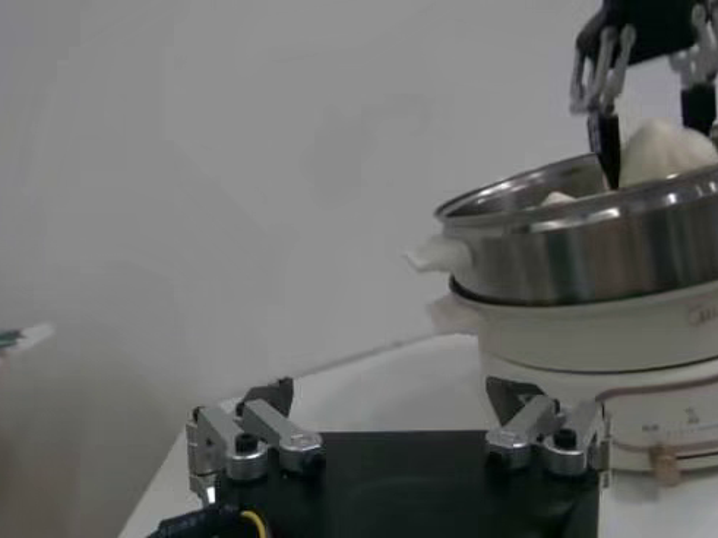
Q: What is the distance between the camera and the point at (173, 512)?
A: 50.8 centimetres or so.
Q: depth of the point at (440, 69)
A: Its depth is about 68.8 centimetres.
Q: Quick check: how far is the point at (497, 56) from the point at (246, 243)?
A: My estimate is 45.8 centimetres.
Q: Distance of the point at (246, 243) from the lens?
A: Estimated at 72.7 centimetres.
